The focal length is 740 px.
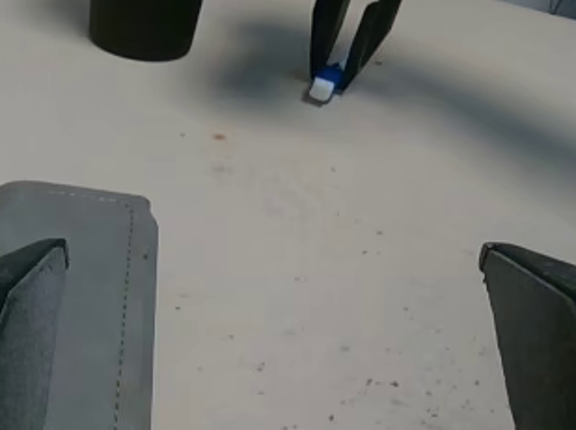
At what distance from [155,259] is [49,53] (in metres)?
0.198

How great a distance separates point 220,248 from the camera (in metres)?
0.269

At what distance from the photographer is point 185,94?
370mm

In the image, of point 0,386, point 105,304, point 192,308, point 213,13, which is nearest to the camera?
point 0,386

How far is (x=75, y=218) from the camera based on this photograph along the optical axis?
0.219 meters

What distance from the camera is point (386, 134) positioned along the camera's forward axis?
382 mm

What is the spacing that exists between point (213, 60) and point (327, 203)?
0.142 m

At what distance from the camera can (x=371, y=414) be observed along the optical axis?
22.1 centimetres

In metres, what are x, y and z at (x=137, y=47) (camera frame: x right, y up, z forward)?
(-0.081, 0.090, 0.384)

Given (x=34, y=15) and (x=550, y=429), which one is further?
(x=34, y=15)

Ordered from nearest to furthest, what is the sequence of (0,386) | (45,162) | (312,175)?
(0,386) < (45,162) < (312,175)

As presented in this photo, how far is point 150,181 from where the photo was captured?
0.969 feet

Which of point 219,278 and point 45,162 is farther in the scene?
point 45,162

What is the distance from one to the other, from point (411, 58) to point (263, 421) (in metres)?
0.335

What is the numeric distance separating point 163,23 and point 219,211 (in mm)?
140

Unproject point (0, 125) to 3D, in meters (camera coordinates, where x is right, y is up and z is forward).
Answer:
(-0.123, 0.039, 0.303)

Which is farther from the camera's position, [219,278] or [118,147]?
[118,147]

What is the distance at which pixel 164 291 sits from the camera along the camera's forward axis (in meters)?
0.242

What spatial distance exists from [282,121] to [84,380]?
22.0 centimetres

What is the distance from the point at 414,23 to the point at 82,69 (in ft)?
0.935

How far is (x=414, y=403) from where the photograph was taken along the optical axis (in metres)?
0.230

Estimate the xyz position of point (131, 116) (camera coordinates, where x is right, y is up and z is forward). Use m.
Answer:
(-0.073, 0.046, 0.336)

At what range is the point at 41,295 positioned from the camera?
10.6 cm
